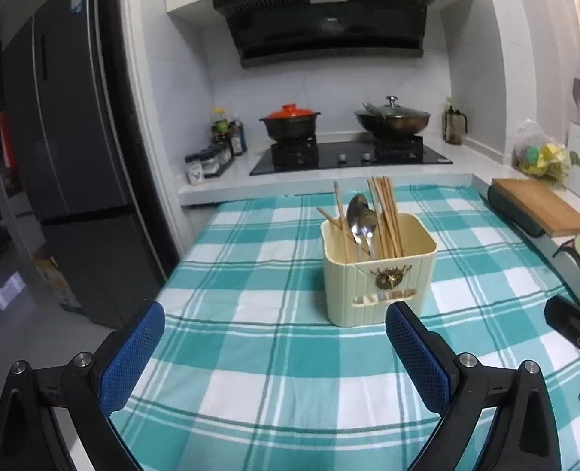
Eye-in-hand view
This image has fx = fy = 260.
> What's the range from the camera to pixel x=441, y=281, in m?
It's about 0.43 metres away.
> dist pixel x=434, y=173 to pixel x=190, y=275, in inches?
Estimated: 30 inches.
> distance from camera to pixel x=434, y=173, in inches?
Maybe 29 inches.
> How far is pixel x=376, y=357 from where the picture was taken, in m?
Approximately 0.33 metres.
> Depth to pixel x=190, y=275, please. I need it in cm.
That's 54 centimetres.
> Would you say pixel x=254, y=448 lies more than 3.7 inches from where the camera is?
yep
